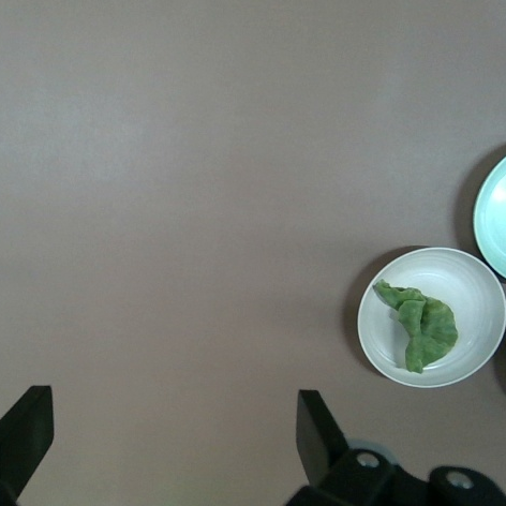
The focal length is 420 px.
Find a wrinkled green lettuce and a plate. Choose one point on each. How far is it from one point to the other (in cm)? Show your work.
Wrinkled green lettuce: at (428, 321), depth: about 56.1 cm
Plate: at (451, 276), depth: about 56.6 cm
Offset in the image plane: about 7.0 cm
Depth offset = 56.6 - 56.1 = 0.5 cm
Distance = sqrt(offset in the image plane^2 + depth offset^2) = sqrt(7.0^2 + 0.5^2) = 7.0 cm
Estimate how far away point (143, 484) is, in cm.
65.0
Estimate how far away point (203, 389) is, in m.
0.620
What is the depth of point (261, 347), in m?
0.605
